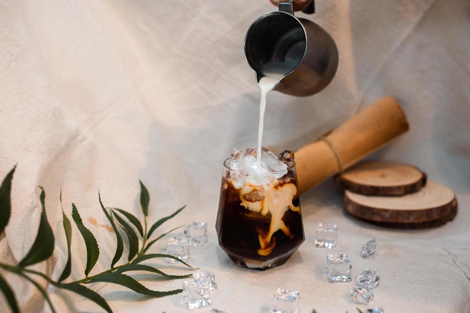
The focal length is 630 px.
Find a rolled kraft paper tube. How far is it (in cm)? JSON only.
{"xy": [350, 142], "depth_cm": 77.6}
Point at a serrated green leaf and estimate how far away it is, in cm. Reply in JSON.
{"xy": [131, 284], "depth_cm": 56.9}
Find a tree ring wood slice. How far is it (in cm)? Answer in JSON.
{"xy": [405, 206], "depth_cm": 72.8}
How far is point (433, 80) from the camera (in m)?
0.799
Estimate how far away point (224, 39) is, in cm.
77.1
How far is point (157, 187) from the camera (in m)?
0.751
